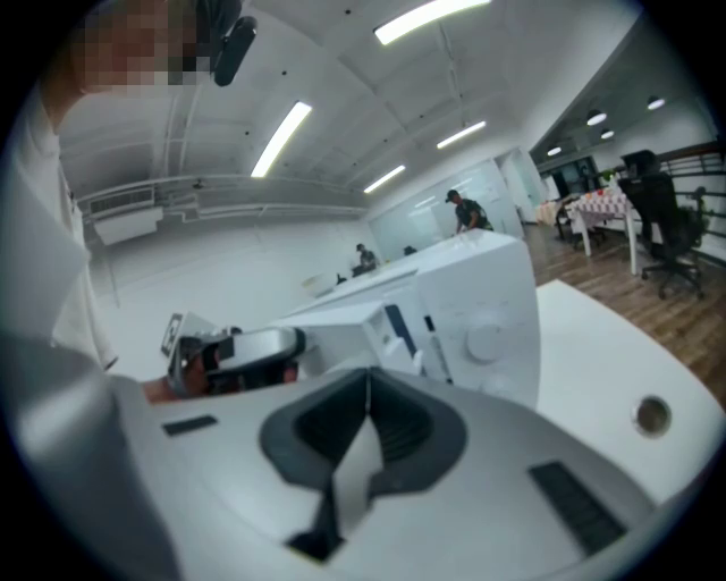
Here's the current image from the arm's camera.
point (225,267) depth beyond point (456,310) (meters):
2.34
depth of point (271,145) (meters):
1.57
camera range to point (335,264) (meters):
4.47
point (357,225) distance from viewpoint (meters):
5.77
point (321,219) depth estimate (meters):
4.57
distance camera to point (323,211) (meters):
4.55
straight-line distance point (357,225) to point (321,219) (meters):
1.56
